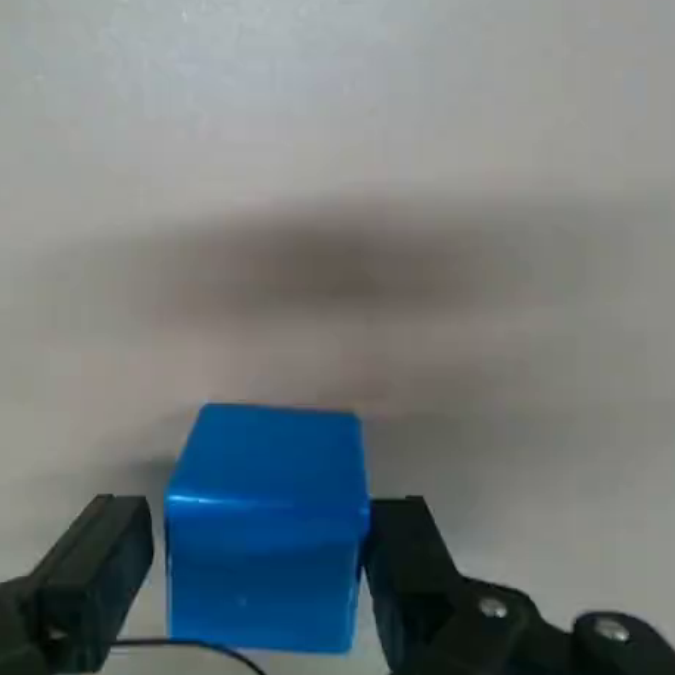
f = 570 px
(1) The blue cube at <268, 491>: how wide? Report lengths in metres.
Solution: around 0.048m
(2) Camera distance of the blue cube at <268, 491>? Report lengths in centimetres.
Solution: around 13.6cm
